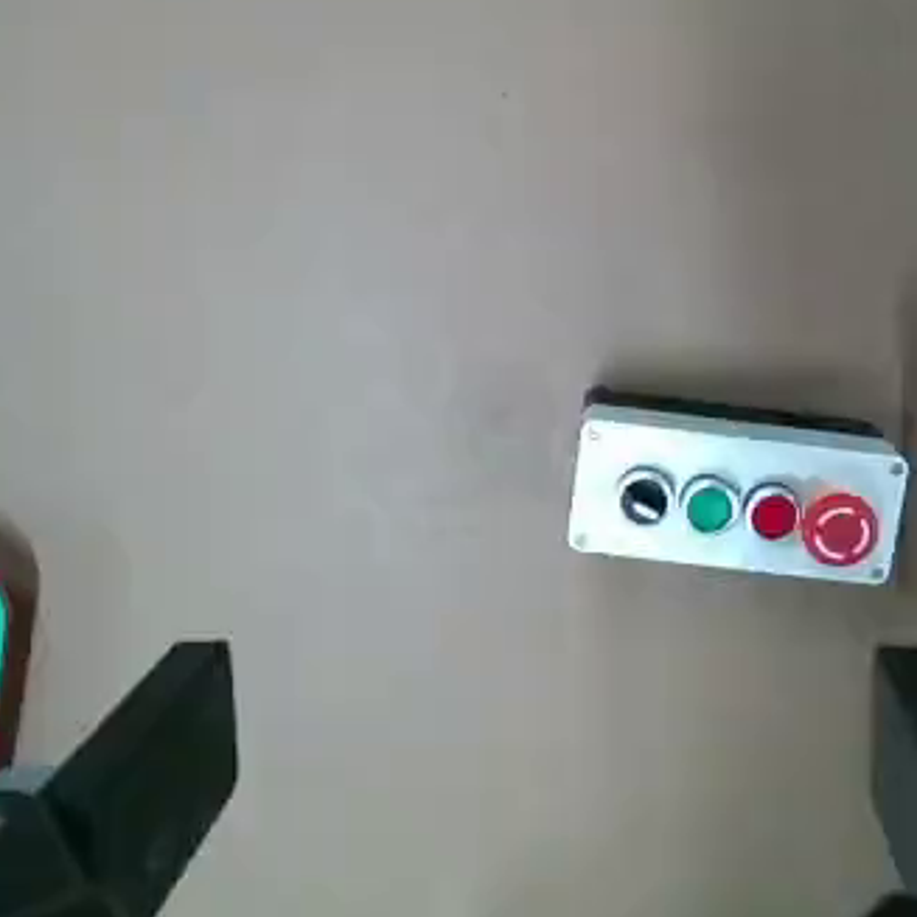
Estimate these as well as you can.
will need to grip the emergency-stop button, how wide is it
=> 0.037 m
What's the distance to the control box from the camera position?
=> 0.557 m
